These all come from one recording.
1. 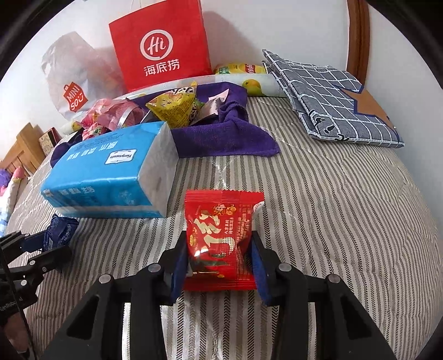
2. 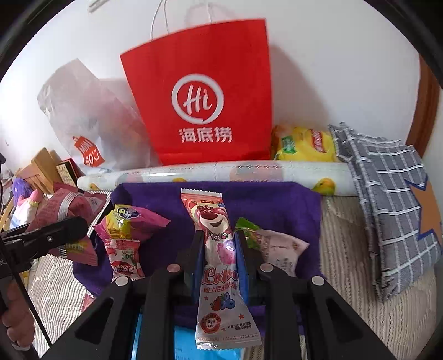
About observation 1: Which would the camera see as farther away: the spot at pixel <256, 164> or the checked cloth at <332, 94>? checked cloth at <332, 94>
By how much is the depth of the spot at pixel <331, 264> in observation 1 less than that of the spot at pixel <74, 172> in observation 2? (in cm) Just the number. 48.0
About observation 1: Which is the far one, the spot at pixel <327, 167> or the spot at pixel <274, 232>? spot at pixel <327, 167>
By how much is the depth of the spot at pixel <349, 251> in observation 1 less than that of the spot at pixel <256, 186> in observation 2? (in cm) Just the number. 15.0
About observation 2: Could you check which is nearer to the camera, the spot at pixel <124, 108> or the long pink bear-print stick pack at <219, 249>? long pink bear-print stick pack at <219, 249>
